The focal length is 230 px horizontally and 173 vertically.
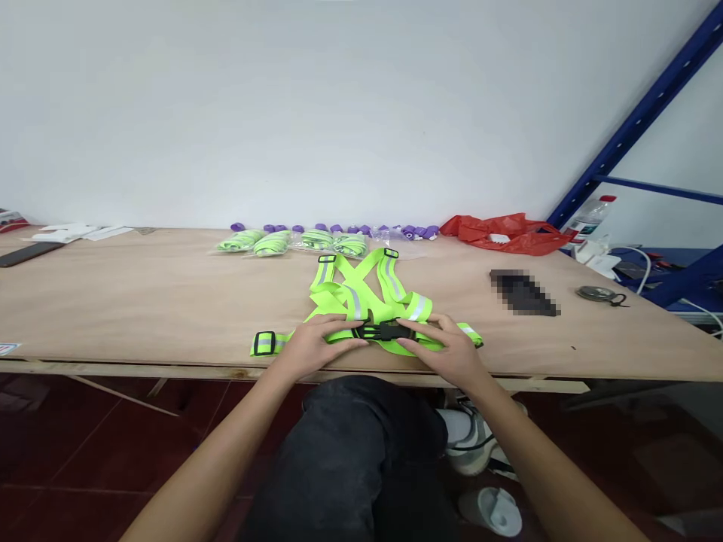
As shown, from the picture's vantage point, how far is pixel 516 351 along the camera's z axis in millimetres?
419

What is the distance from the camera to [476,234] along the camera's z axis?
75.3 cm

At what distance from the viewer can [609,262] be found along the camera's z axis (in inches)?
27.59

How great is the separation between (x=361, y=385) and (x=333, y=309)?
168 mm

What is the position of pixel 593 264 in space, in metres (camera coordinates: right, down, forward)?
(0.619, -0.024, 0.703)

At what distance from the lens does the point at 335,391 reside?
36.2 centimetres

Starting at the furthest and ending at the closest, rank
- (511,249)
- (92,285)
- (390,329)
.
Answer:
(511,249)
(92,285)
(390,329)

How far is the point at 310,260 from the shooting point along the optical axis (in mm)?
623

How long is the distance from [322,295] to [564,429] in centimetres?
148.8

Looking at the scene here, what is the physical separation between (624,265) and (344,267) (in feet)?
2.879

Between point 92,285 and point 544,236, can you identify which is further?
point 544,236

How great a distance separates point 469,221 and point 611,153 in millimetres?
381

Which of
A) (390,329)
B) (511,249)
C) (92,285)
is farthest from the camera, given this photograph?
(511,249)

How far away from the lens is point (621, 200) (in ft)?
2.507

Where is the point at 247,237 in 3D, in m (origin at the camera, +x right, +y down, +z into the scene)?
(-0.339, -0.132, 0.649)

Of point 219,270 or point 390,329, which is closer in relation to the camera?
point 390,329

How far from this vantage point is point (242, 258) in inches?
23.72

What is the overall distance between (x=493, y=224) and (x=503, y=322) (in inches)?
19.36

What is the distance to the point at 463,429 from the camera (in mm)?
571

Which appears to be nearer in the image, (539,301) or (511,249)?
(539,301)

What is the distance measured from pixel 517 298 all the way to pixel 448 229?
383 millimetres

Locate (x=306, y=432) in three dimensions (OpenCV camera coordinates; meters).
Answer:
(-0.080, 0.300, 0.325)

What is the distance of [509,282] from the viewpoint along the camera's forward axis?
1.751ft
